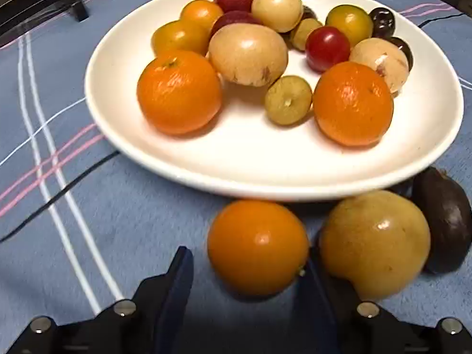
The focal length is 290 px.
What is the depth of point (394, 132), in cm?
15.9
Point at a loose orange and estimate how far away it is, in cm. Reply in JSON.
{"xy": [257, 246], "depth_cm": 9.7}
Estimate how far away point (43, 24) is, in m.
0.318
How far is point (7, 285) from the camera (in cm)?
10.5
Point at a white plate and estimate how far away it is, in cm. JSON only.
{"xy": [426, 162], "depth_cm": 11.2}
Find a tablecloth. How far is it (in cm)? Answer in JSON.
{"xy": [7, 143], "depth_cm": 17.2}
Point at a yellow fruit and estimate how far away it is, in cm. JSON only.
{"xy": [376, 243], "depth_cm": 9.2}
